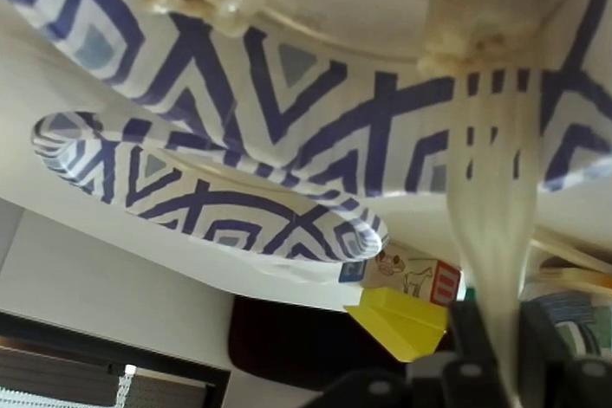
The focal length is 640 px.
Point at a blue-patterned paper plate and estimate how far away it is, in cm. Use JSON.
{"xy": [109, 153], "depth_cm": 29.0}
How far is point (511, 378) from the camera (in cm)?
16.0
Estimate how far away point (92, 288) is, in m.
1.112
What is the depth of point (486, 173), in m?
0.175
